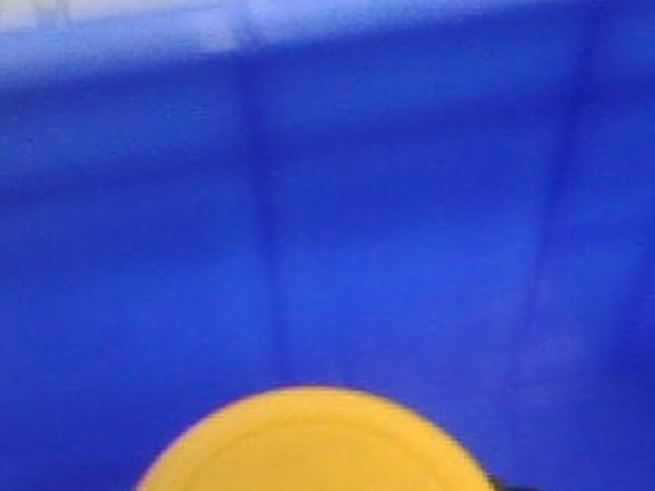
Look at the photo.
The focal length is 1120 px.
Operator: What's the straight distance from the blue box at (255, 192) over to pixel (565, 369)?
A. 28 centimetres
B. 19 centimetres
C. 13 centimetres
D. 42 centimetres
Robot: C
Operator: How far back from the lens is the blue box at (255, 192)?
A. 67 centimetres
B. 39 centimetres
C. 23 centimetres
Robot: C
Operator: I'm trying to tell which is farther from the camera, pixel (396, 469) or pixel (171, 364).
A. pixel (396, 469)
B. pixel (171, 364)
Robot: B
